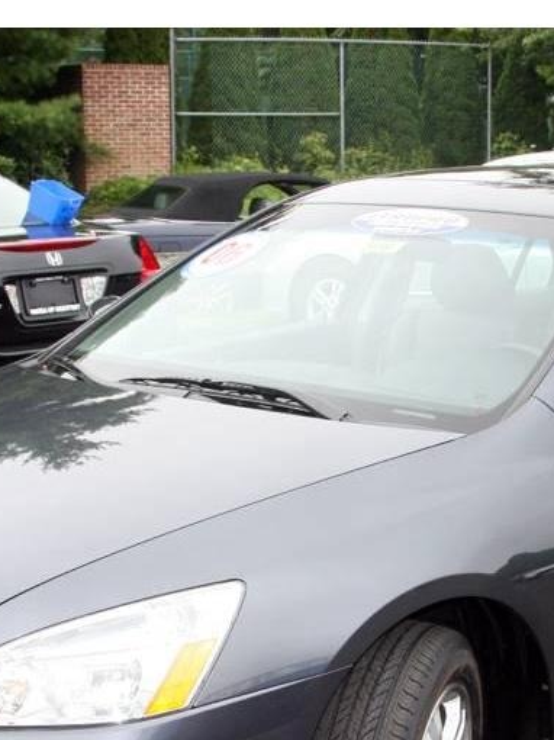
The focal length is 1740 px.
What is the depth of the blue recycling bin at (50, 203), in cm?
834.4
